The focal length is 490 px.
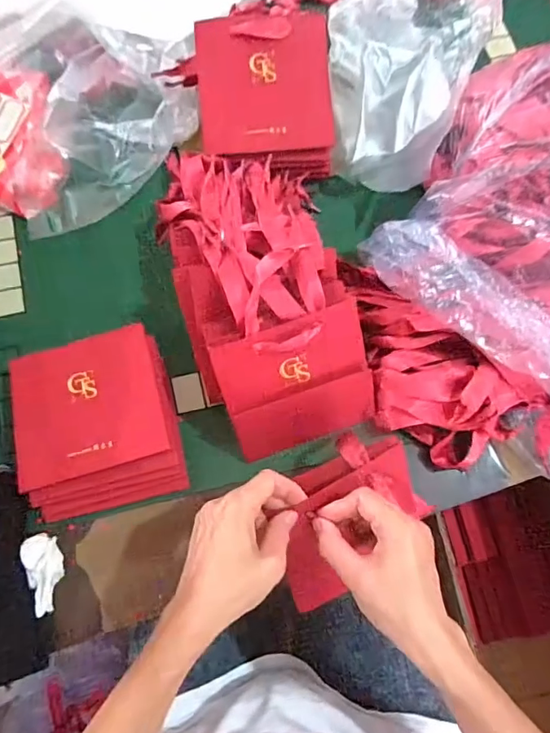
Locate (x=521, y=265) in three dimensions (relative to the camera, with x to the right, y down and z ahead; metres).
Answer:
(0.225, -0.091, 0.452)

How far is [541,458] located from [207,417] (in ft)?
1.11

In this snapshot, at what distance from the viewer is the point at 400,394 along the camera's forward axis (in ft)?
1.56

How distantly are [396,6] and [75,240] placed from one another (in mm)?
453

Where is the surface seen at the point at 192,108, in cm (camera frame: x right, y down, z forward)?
(-9.6, -29.8, 57.3)

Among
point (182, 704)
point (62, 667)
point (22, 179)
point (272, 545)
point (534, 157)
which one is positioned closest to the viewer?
point (272, 545)

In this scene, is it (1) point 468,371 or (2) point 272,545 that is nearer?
(2) point 272,545

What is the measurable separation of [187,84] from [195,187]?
0.17 meters

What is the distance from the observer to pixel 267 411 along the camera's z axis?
0.45m

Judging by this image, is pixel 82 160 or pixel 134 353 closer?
pixel 134 353

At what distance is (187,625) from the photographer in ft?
1.06

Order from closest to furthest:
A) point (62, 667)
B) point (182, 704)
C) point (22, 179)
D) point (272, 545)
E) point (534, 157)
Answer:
point (272, 545), point (534, 157), point (182, 704), point (22, 179), point (62, 667)

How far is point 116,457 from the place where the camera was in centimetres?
44.5

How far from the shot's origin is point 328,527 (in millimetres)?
386

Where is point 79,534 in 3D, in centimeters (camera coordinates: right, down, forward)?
(-19.4, 16.7, 47.1)

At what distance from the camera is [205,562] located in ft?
1.11

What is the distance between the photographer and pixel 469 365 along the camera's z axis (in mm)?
465

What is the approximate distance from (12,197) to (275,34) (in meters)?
0.33

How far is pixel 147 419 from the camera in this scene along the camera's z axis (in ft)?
1.49

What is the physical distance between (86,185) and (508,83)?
0.45 metres

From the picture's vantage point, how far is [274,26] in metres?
0.53

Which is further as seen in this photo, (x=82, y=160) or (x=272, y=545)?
(x=82, y=160)
